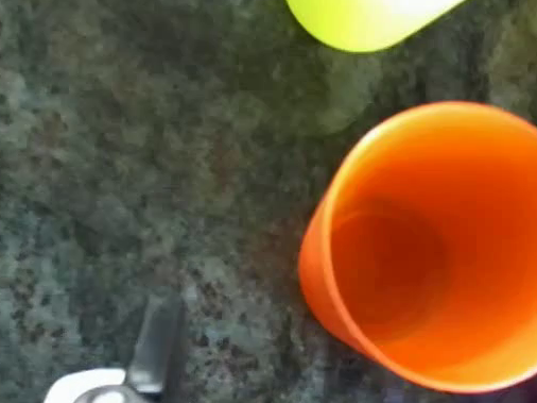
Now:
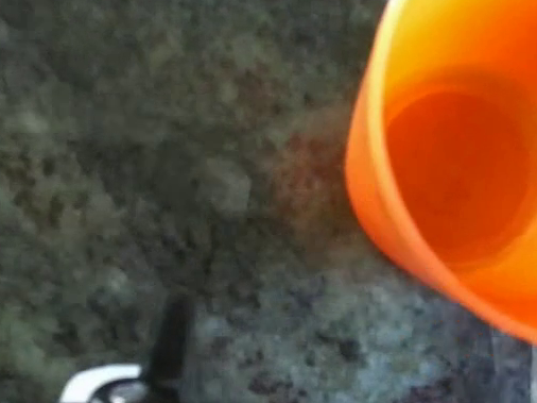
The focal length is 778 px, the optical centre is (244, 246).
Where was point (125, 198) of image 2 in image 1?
[90, 341]
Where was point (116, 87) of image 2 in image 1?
[113, 263]
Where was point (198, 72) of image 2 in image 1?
[174, 273]
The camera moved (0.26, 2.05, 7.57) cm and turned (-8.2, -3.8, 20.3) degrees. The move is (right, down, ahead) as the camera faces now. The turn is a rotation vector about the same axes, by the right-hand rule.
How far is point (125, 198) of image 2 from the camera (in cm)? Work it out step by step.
Same point in image 1: (90, 341)
Lens distortion: small
Corrected for the turn = (90, 341) rotated by (8.2, 3.8, -20.3) degrees = (166, 269)
Disparity in y = 269 - 198 = 71 px
Pixels from centre = 269 - 246 = 23 px
Depth = (focal length × move down - pixels from centre × move ahead) / disparity = (778 × 2.05 - 23 × 7.57) / 71 = (1594.9 - 174.11) / 71 = 1420.79 / 71 = 20.0 cm
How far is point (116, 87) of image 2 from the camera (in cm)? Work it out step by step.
Same point in image 1: (113, 263)
Lens distortion: small
Corrected for the turn = (113, 263) rotated by (8.2, 3.8, -20.3) degrees = (159, 189)
Disparity in y = 189 - 87 = 102 px
Pixels from centre = 189 - 246 = -57 px
Depth = (focal length × move down - pixels from centre × move ahead) / disparity = (778 × 2.05 - (-57) × 7.57) / 102 = (1594.9 - (-431.49)) / 102 = 2026.39 / 102 = 19.9 cm
